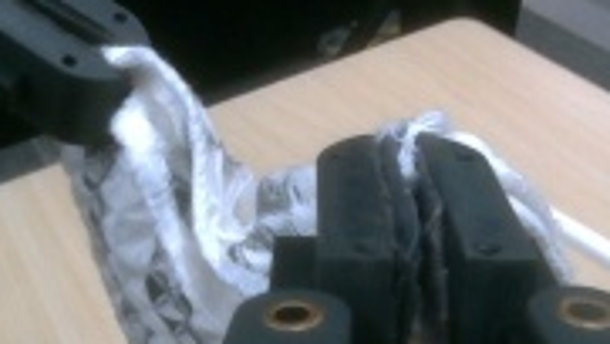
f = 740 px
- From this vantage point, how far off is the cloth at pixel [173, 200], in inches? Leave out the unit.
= 5.4
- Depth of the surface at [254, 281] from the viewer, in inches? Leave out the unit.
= 4.8
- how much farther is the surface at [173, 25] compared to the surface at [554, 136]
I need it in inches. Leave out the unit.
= 30.9
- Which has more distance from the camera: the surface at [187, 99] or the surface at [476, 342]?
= surface at [187, 99]
